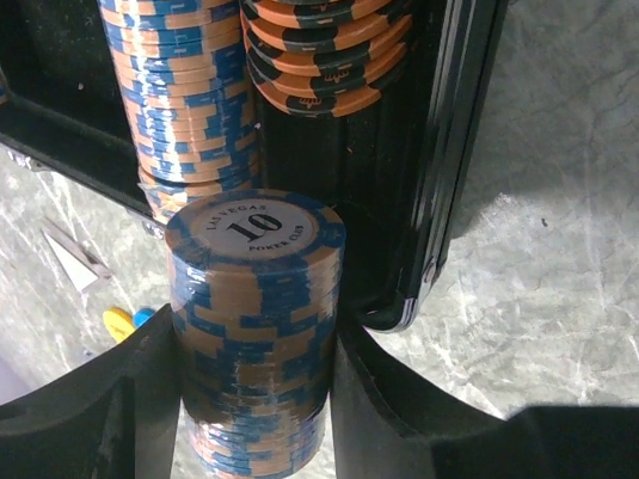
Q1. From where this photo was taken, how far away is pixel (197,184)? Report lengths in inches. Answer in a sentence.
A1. Along the camera's viewing axis, pixel (197,184) is 5.7 in out.

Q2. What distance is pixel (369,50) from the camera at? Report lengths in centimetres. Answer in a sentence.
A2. The estimated depth of pixel (369,50) from the camera is 10.0 cm.

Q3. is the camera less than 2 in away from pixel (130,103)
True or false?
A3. false

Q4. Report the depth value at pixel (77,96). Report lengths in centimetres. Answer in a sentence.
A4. Looking through the camera, pixel (77,96) is about 21.2 cm away.

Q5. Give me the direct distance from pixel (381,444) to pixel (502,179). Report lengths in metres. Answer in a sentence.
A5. Pixel (502,179) lies at a distance from pixel (381,444) of about 0.092 m.

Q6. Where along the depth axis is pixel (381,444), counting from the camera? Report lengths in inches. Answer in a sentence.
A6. Pixel (381,444) sits 2.9 in from the camera.

